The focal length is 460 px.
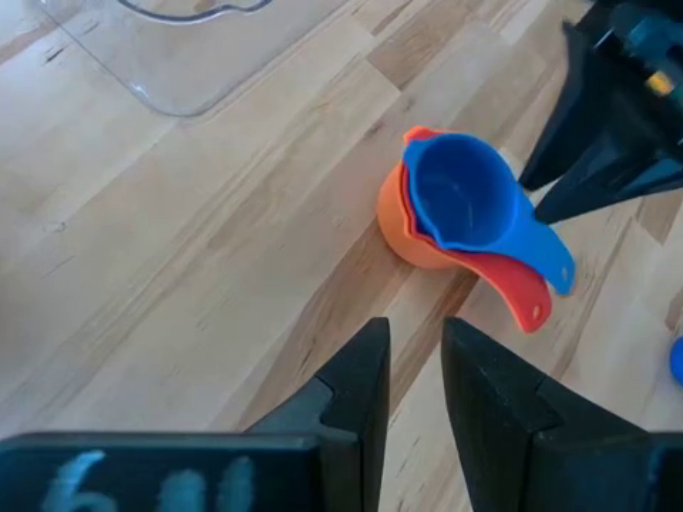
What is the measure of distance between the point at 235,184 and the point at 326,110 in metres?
0.087

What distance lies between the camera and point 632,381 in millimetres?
353

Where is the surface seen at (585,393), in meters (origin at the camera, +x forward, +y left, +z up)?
(0.339, -0.188, -0.106)

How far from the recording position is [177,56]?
311mm

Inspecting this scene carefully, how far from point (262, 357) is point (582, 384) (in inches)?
9.57

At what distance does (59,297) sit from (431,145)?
0.751 feet

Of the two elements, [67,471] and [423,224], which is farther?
[423,224]

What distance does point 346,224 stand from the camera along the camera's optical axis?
31.7cm

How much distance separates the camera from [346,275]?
1.012 feet

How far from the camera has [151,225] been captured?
28.3 cm

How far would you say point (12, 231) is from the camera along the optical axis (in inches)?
10.36

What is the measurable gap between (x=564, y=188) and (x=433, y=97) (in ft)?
0.614

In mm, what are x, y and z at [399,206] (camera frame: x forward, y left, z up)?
(275, -35, 29)

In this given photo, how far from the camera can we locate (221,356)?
27.7 cm

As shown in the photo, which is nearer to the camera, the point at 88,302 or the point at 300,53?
the point at 88,302

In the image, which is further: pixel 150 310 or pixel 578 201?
pixel 150 310

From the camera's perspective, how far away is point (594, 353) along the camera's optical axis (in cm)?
34.9

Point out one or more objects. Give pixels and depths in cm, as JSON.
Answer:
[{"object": "red cup", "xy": [522, 292], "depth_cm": 27.7}]
